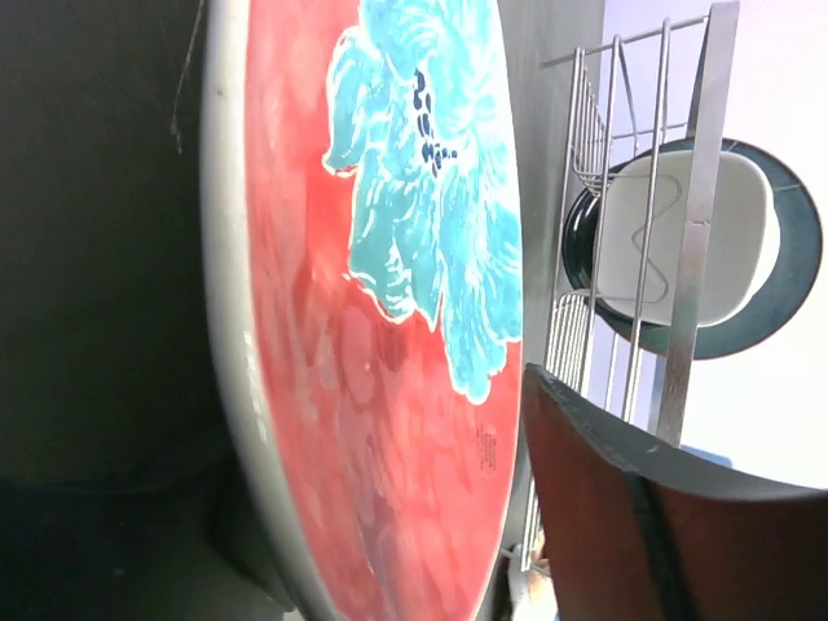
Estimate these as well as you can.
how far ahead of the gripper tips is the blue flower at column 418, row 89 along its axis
7.5cm
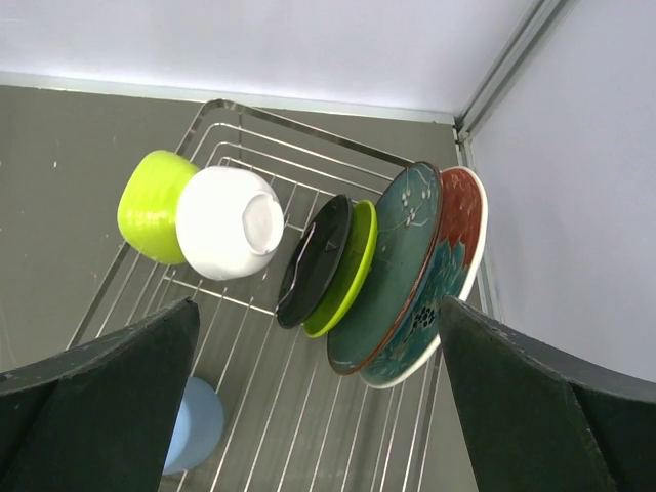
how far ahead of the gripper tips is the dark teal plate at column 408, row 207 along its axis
20.8cm
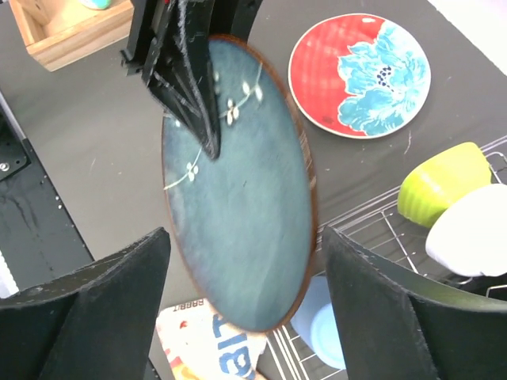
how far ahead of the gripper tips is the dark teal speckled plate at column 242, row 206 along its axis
6.2cm
